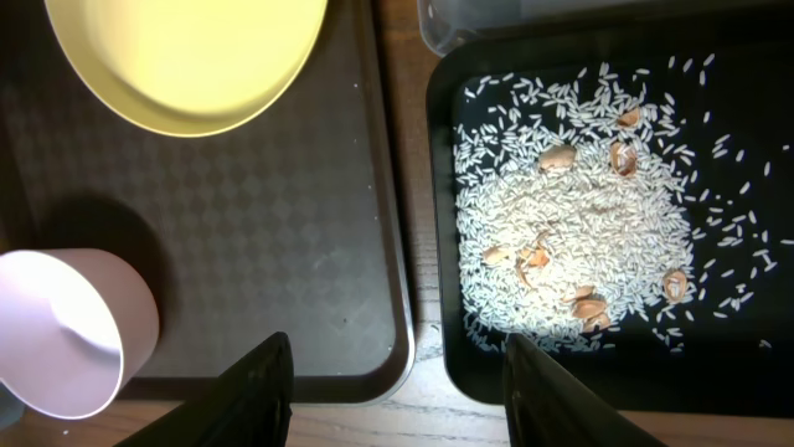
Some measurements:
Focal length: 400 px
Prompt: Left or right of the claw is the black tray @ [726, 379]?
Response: right

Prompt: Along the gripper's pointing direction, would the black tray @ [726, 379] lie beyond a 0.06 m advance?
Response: yes

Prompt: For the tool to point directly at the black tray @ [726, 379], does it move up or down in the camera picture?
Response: down

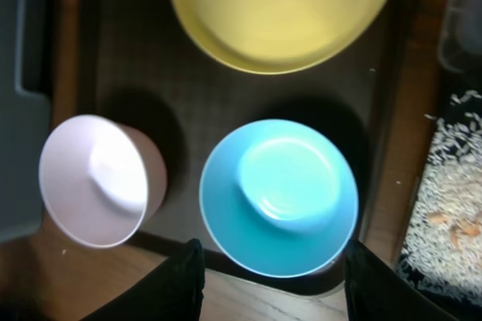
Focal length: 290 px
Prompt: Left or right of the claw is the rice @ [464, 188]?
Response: right

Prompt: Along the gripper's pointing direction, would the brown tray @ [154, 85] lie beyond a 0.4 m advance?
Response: no

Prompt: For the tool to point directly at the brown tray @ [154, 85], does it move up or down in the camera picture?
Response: up

